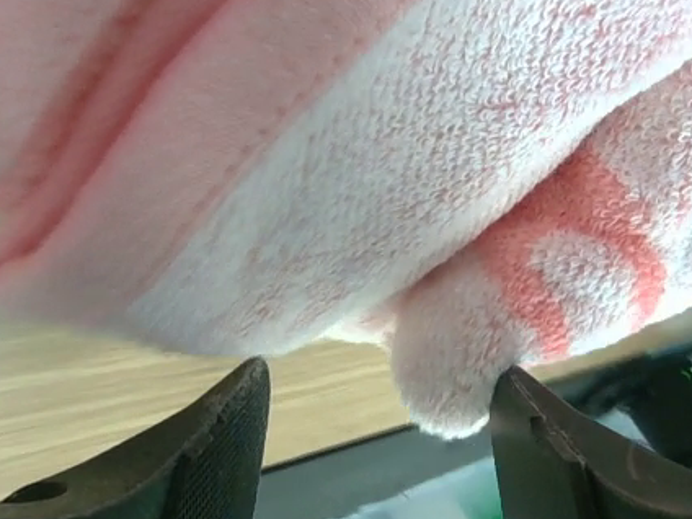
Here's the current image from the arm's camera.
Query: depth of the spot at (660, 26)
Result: about 10.4 cm
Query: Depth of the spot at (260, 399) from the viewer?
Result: about 13.9 cm
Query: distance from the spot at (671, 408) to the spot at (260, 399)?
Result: about 42.5 cm
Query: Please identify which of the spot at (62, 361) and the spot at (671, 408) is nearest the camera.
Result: the spot at (62, 361)
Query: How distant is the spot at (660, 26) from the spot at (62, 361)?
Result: about 13.5 cm
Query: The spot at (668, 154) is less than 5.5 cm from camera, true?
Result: no
